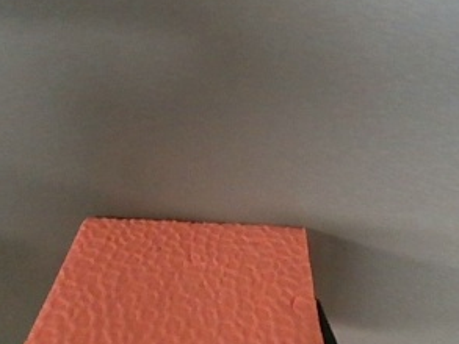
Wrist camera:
the surface at (102, 299) depth estimate = 134 mm
true distance the surface at (1, 222) to the surface at (265, 105) = 75 mm
the surface at (201, 333) camera depth = 127 mm
